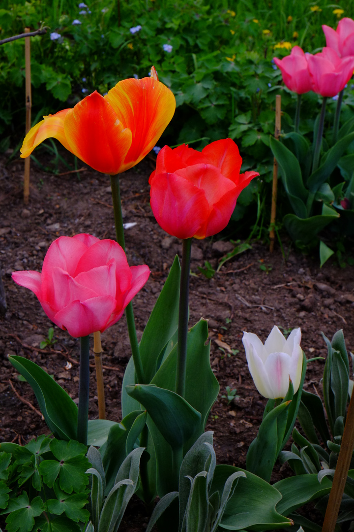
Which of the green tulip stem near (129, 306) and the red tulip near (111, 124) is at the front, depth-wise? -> The red tulip
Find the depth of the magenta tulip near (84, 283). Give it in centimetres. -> 54.8 cm
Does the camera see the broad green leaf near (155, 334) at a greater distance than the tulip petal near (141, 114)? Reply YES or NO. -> YES
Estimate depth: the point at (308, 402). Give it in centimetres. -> 79.6 cm
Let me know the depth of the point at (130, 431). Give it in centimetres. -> 63.2 cm
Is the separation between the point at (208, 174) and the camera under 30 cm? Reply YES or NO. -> NO
